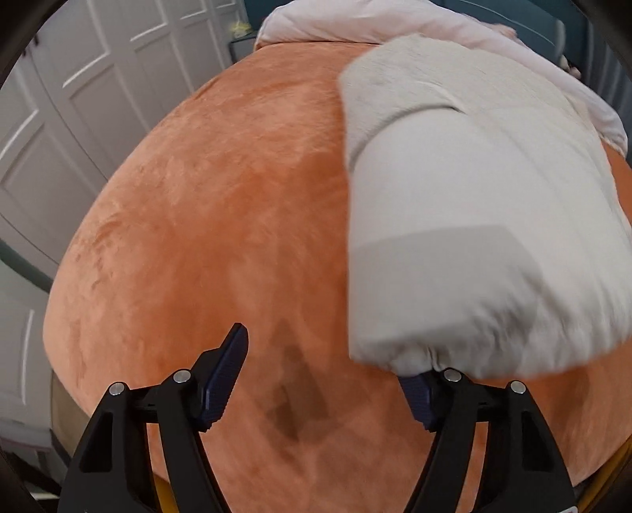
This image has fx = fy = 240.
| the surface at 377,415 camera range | 13.0 cm |
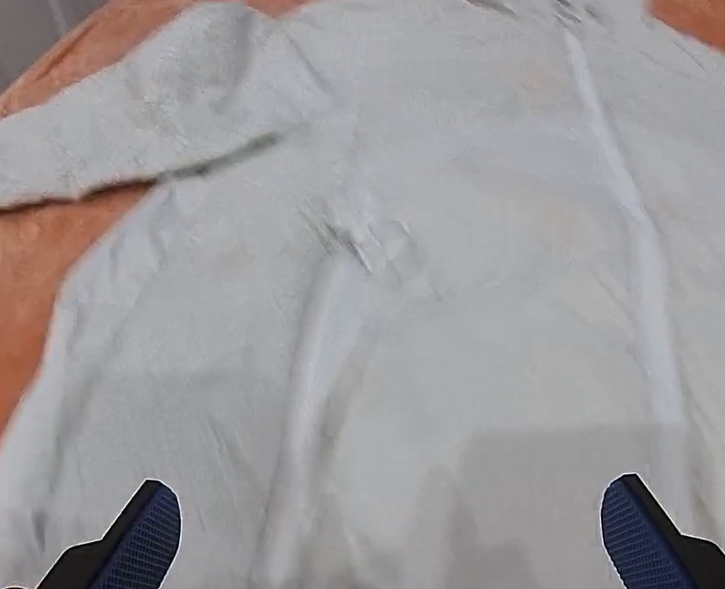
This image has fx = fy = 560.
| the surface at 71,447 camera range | 20.9 cm |
